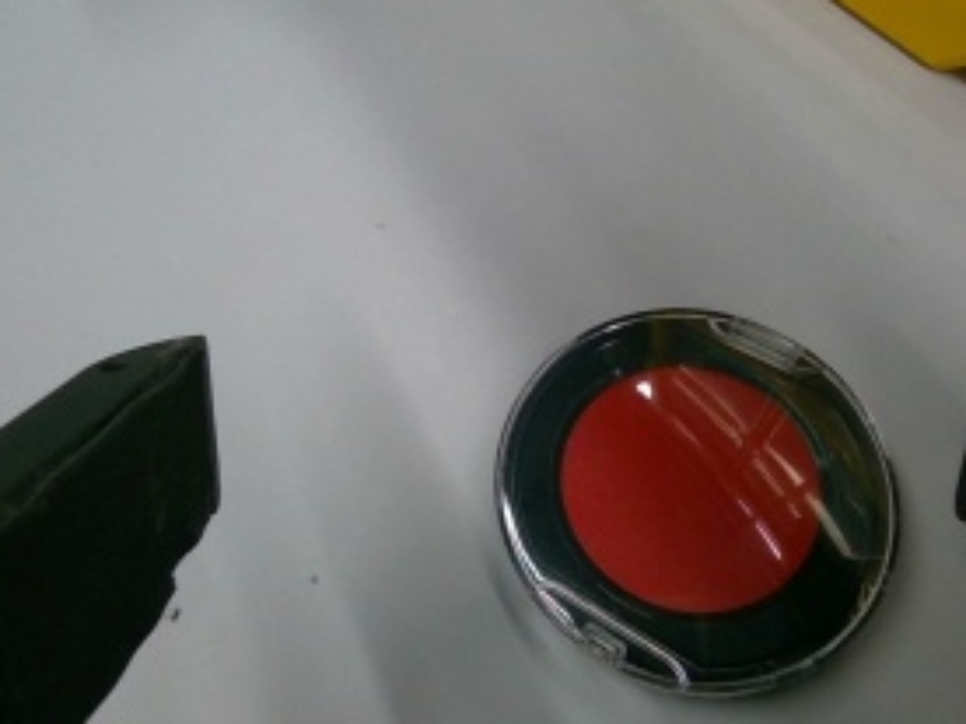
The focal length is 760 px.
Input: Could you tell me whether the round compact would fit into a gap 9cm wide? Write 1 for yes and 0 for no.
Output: 1
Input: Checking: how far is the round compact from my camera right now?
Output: 11.9cm.
